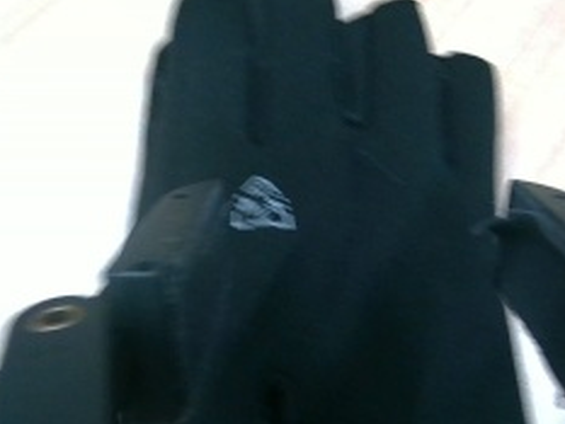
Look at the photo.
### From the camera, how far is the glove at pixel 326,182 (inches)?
6.1 in

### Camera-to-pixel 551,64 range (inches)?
7.4 in

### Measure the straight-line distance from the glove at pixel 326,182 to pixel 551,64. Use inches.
4.0 in

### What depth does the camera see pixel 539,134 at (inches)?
6.9 in

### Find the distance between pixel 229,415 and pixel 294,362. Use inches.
0.8 in

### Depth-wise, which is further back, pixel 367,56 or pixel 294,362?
pixel 367,56

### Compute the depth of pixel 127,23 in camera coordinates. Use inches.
7.7 in

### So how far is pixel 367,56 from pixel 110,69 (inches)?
3.5 in

